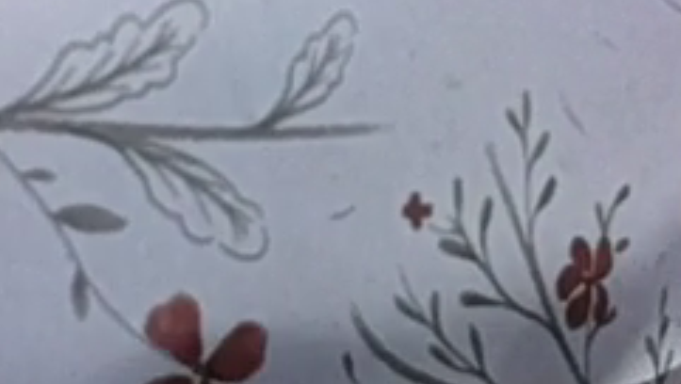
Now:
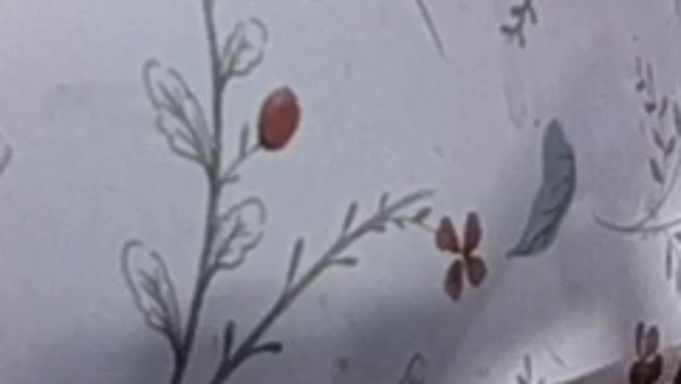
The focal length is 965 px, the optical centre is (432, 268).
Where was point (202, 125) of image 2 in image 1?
out of view
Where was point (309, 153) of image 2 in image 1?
out of view
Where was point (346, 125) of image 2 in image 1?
out of view
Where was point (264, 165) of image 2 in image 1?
out of view
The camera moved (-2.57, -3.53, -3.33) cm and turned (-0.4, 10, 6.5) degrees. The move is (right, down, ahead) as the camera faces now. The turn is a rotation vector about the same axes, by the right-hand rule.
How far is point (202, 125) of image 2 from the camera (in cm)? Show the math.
Match in image 1: out of view, so can't triangulate
Depth ≈ 9.5 cm
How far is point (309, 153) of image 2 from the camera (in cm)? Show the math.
Match in image 1: out of view, so can't triangulate
Depth ≈ 10.8 cm
